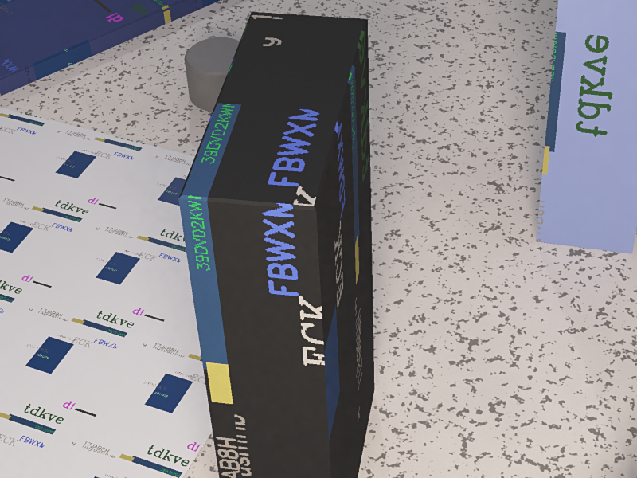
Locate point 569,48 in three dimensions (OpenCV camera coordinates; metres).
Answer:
(0.099, -0.075, 0.525)

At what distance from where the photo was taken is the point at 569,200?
1.888 ft

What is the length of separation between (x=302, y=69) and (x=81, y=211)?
0.831 ft

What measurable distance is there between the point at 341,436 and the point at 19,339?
0.181 m

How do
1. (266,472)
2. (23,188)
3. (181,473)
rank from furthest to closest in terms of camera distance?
(23,188) > (181,473) > (266,472)

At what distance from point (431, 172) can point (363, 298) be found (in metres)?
0.178

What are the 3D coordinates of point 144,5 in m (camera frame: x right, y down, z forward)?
(-0.096, -0.129, 0.737)

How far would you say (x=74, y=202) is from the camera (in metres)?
0.629

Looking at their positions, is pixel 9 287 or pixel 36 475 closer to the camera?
pixel 36 475

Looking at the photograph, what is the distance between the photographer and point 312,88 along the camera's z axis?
15.36 inches

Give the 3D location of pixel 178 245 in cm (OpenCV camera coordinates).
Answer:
(-6.3, 0.3, 60.4)

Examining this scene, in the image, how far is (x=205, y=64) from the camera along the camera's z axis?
2.189 feet

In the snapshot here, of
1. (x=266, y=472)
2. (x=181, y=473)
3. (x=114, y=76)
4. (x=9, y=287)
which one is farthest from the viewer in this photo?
(x=114, y=76)

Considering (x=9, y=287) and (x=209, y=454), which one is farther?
(x=9, y=287)

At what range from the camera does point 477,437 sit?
0.515 metres

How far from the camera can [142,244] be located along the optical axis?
605 millimetres

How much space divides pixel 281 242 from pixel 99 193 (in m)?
0.289

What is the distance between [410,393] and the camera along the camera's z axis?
21.01 inches

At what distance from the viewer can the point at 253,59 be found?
0.402 m

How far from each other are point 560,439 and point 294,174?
8.08 inches

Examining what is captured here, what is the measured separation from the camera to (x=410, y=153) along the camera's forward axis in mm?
647

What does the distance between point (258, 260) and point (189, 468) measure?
168mm

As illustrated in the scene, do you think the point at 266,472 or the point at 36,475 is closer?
the point at 266,472
